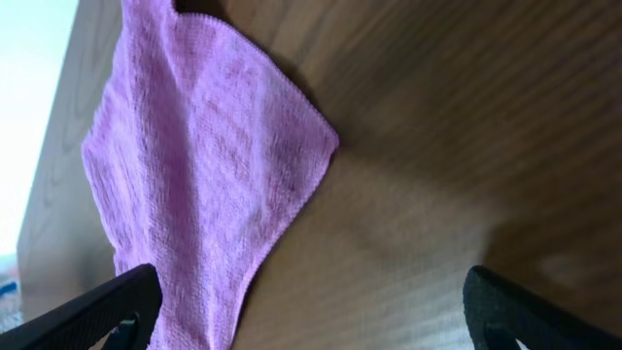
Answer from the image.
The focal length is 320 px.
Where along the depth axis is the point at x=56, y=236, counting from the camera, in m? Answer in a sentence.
The distance between the lens and the point at x=56, y=236 is 0.546 m.
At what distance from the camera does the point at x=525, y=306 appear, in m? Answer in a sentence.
Along the camera's viewing axis, the point at x=525, y=306 is 0.069 m out.
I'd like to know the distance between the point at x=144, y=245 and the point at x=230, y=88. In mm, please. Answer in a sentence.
The real-world distance between the point at x=144, y=245 and the point at x=230, y=88 is approximately 171 mm.
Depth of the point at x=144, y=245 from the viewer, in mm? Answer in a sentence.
The point at x=144, y=245 appears at a camera distance of 267 mm.
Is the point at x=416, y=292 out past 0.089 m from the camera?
yes
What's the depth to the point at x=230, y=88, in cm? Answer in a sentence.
From where the picture was taken, the point at x=230, y=88 is about 17.7 cm away.
